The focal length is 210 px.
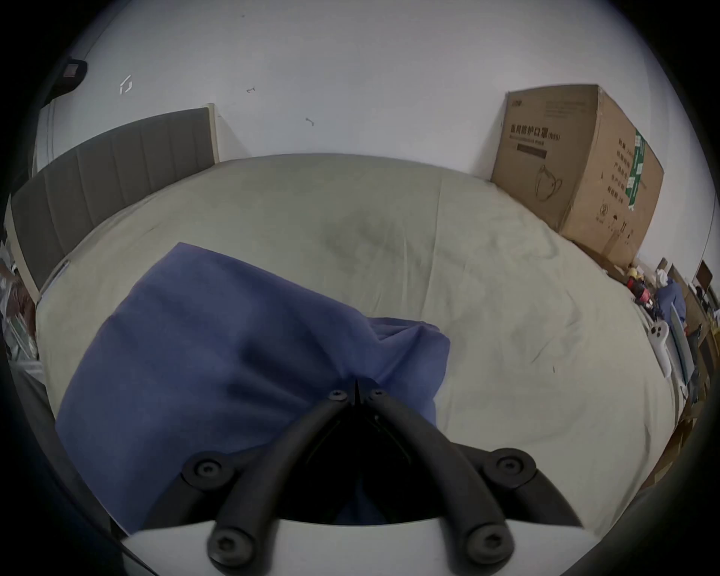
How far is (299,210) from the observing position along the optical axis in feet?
0.99

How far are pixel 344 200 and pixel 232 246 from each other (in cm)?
20.1

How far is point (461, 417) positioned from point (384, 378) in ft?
0.19

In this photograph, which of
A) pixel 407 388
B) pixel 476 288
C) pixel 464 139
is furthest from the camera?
pixel 464 139

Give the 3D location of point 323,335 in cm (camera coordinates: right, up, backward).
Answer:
(-2.2, -2.9, -12.7)

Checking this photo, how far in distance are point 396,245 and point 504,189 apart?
0.86 meters

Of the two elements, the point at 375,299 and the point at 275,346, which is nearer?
the point at 275,346

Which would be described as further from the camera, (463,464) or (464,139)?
(464,139)

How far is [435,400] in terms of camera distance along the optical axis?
115 mm

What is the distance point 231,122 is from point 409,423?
1.41 metres

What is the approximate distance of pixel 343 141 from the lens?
2.848ft

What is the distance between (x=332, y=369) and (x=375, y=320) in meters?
0.05

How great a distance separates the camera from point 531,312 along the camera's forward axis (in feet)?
0.58

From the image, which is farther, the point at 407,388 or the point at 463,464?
the point at 407,388

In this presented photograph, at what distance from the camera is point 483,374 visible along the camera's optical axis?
0.422 ft

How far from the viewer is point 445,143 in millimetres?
811

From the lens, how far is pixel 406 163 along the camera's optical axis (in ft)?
2.54

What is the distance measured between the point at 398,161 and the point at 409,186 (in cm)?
45.2

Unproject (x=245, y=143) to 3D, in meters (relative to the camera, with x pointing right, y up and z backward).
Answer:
(-0.629, 0.796, -0.880)

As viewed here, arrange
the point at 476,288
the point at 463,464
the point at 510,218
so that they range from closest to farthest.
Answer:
the point at 463,464, the point at 476,288, the point at 510,218

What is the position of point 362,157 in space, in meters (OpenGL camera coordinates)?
(0.009, 0.550, -0.788)

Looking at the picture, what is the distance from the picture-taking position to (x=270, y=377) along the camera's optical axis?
0.384 ft

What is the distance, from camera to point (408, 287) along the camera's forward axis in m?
0.19
